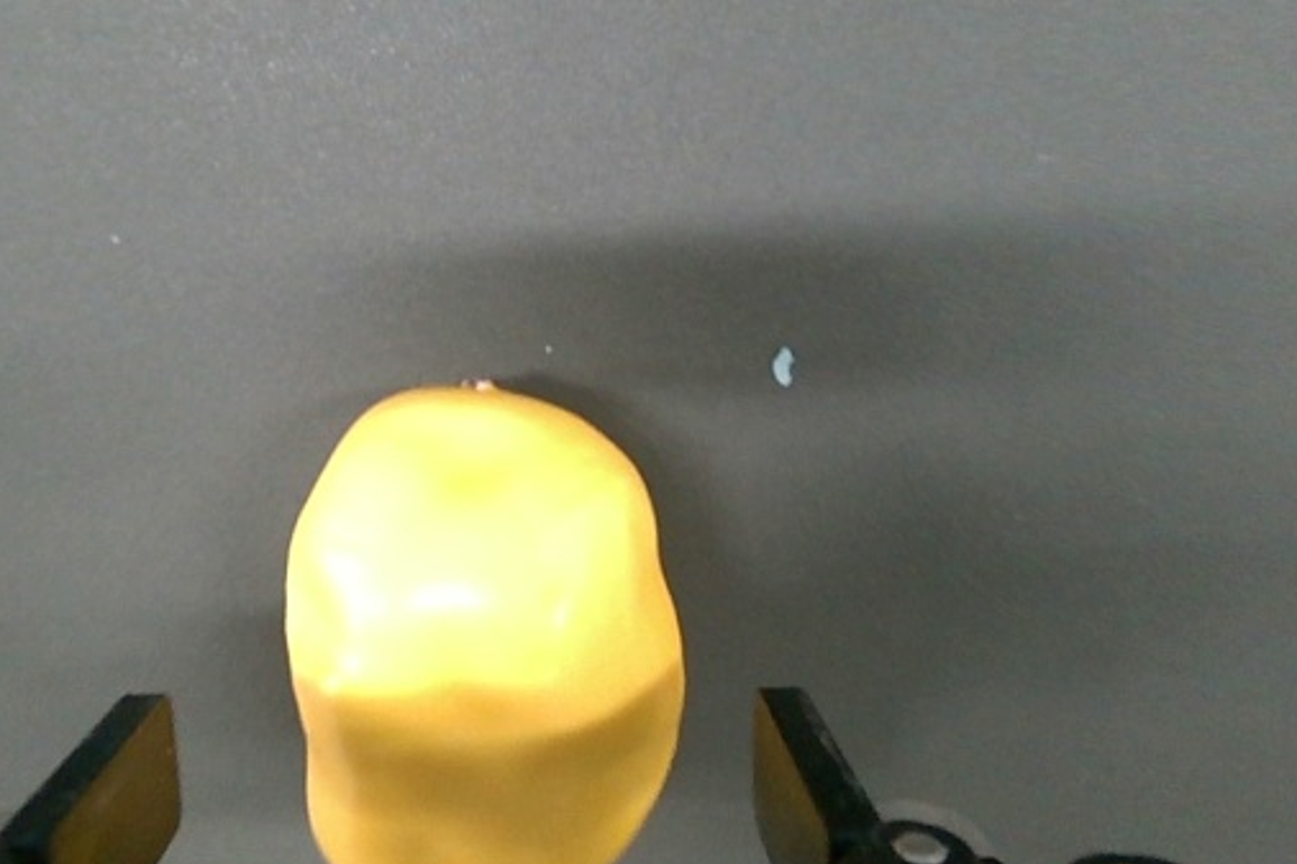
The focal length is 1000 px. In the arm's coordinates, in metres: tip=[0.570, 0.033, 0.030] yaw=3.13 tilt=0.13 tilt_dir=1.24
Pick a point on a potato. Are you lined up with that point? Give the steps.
Potato: at (485, 652)
Spot straight below the gripper: (468, 755)
Gap right in the image ≈ 0.006 m
Gap up in the image ≈ 0.027 m
Image right, in the arm's axes = (cos(yaw), sin(yaw)) = (cos(3.13), sin(3.13)) = (-1.000, 0.012)
Image up, in the arm's axes = (-sin(yaw), cos(yaw)) = (-0.012, -1.000)
Move = gap right × image right + gap up × image up = 0.006 × (-1.000, 0.012) + 0.027 × (-0.012, -1.000) = (-0.006, -0.027) m
Target = tip + move = (0.570, 0.033) + (-0.006, -0.027) = (0.564, 0.006) m
Distance to move = √((-0.006)² + (-0.027)²) = 0.028 m
Lined up (within 0.02 m)? 0.028 ≥ 0.02, so no
